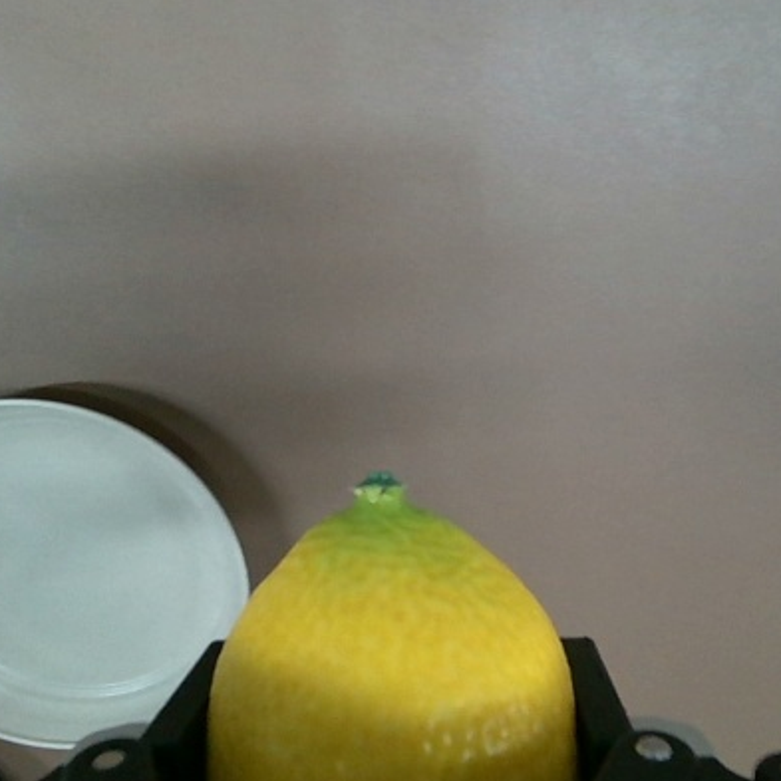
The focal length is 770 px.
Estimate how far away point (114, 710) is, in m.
0.413
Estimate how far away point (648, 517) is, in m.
0.403
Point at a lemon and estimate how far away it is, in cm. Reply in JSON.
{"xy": [394, 688], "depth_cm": 10.7}
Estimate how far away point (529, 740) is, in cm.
11.1
